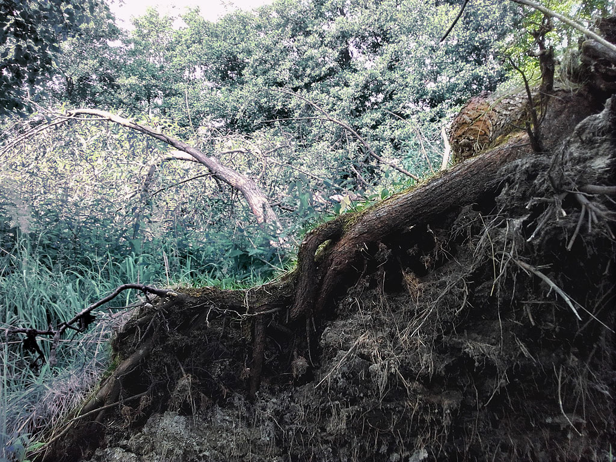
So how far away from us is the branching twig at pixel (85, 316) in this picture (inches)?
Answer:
About 92.1 inches.
